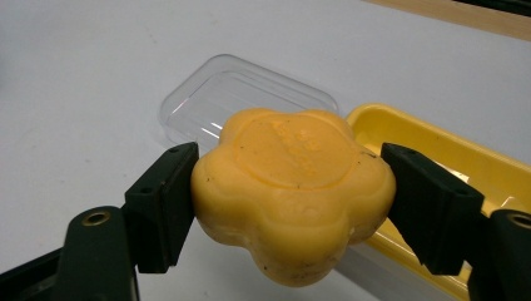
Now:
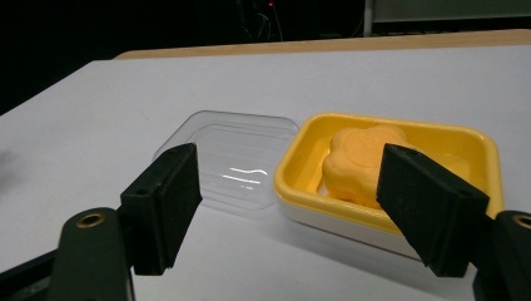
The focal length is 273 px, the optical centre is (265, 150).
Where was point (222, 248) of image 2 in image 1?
hidden
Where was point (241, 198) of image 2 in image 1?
hidden
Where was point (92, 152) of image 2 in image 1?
[84, 70]
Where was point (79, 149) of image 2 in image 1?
[69, 62]
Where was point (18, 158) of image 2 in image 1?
out of view
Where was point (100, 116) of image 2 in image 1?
[96, 20]
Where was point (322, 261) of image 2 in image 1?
[338, 277]
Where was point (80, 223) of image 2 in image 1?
on the gripper
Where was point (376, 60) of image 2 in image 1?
[438, 35]
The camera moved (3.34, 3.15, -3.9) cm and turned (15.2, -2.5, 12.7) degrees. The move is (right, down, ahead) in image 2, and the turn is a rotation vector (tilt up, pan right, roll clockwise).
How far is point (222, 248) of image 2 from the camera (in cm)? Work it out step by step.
Same point in image 1: hidden, so can't triangulate
Estimated depth ≈ 19.6 cm
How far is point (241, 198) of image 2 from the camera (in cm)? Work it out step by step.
Same point in image 1: hidden, so can't triangulate
Estimated depth ≈ 22.7 cm
